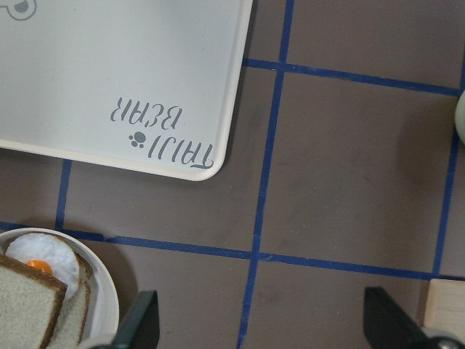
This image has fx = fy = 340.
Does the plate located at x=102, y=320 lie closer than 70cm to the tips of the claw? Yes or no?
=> yes
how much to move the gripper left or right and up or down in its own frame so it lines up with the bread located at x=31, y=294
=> left by 23.6cm and down by 9.7cm
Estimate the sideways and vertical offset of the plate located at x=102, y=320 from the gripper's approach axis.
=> left by 17.4cm and down by 14.9cm
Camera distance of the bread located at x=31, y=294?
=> approx. 37.2cm
